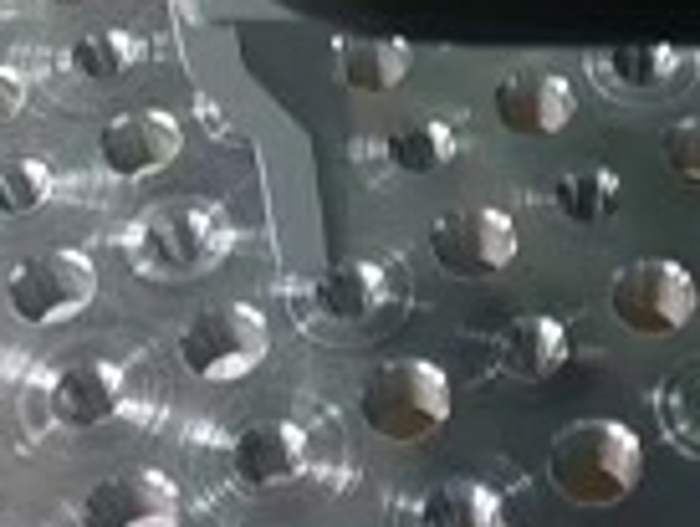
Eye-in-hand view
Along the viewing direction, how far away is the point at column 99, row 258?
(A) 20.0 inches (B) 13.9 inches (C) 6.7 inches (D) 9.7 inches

C

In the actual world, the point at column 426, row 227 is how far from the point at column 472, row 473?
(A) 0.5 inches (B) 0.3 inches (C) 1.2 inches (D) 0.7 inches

C

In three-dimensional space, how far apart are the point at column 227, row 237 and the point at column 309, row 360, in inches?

0.7 inches

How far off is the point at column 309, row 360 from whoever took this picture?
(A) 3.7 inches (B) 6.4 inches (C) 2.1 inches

B

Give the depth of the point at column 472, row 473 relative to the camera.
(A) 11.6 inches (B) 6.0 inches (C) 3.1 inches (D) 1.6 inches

B

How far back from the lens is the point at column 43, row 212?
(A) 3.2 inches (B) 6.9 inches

B

